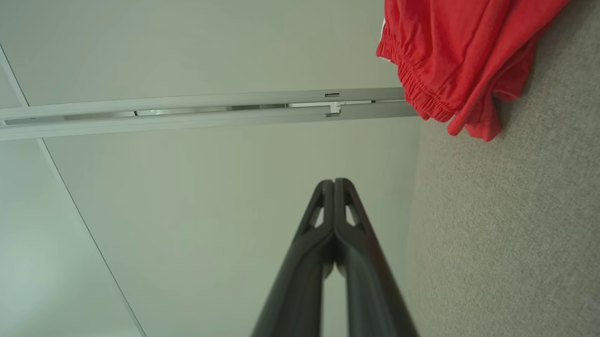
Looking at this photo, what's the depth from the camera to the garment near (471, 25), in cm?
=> ~16.1 centimeters
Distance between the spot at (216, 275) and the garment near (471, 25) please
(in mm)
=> ~932 millimeters
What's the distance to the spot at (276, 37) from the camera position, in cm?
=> ~63.0 centimeters
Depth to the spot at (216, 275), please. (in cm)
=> ~92.7 centimeters
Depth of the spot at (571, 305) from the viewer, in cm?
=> ~14.7 centimeters
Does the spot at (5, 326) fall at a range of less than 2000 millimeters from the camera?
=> yes
